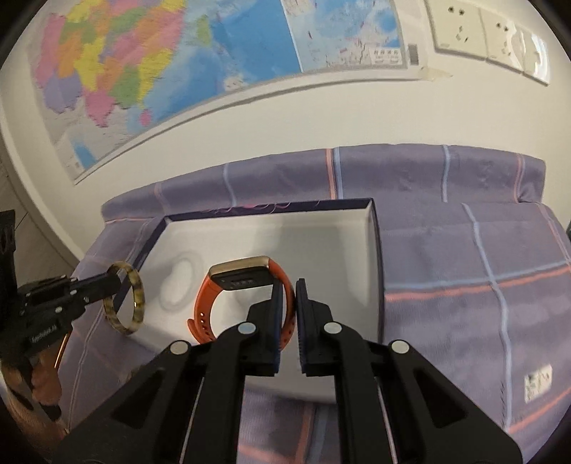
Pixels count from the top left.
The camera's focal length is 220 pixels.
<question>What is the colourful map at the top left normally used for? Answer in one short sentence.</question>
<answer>It is used to show where places and regions are.</answer>
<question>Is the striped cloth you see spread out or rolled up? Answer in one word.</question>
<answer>Spread</answer>
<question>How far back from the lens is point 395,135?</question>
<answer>25.6 centimeters</answer>
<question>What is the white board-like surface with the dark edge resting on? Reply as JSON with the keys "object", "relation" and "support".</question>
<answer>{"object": "white board-like surface", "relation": "on", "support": "striped purple-grey fabric"}</answer>
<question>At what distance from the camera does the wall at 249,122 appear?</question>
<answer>28.7 centimeters</answer>
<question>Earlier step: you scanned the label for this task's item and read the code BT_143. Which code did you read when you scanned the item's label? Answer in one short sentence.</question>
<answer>The code I read was BT_143.</answer>
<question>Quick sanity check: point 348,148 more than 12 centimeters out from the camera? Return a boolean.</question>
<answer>true</answer>
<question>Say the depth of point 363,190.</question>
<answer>29.7 centimeters</answer>
